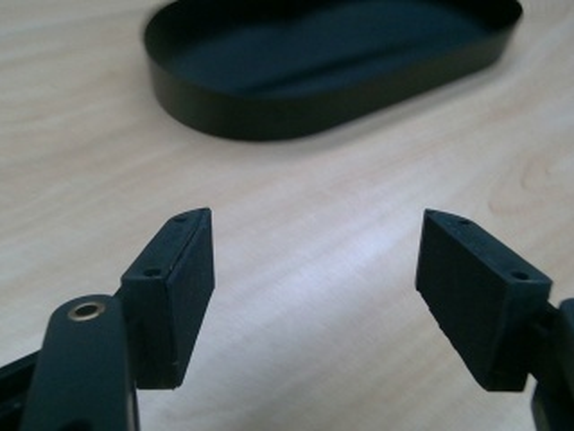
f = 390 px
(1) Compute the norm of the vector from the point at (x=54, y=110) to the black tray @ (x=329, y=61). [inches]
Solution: 7.4 inches
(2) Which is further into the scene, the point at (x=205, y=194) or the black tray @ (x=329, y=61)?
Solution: The black tray @ (x=329, y=61)
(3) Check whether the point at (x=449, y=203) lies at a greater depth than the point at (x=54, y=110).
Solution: Nope
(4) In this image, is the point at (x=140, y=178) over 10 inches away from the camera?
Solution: Nope
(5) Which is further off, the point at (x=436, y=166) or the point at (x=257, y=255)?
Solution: The point at (x=436, y=166)
